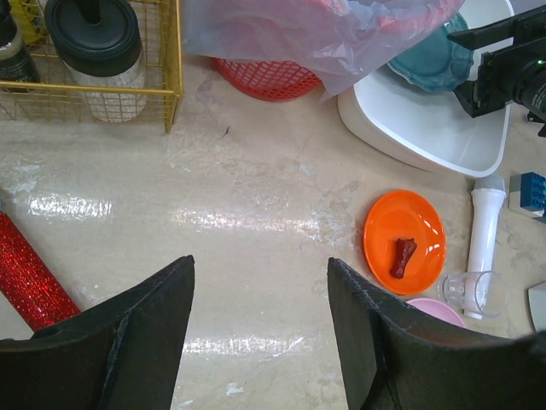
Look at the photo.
1. To centre the orange plate located at (403, 215), which direction would be counterproductive to pan, right or left?
left
2. For the longest reach from an image edge to the red glittery cylinder located at (29, 285), should the arm enter from the right or left edge?
right
